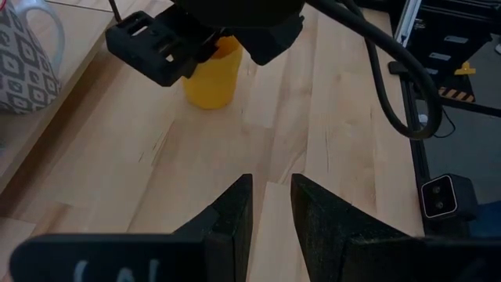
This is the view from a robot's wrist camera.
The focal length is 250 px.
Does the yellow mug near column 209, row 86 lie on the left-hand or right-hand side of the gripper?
left
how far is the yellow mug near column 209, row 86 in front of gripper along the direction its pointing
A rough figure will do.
23 cm
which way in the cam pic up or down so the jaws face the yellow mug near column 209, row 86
up
